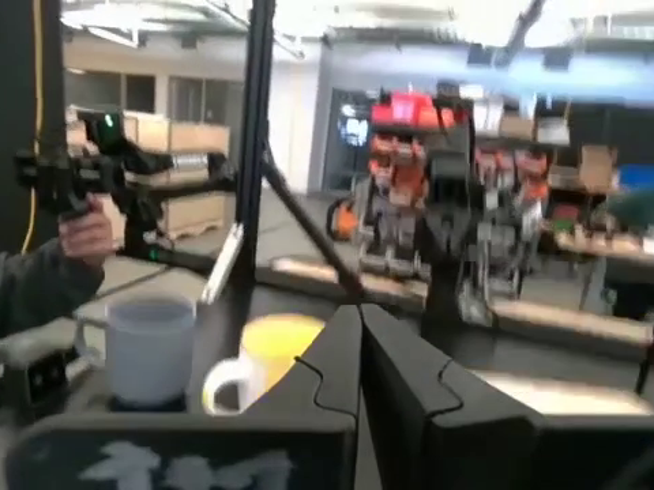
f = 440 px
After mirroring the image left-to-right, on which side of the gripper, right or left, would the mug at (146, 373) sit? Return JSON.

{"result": "right"}

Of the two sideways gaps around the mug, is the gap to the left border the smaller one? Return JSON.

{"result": "yes"}

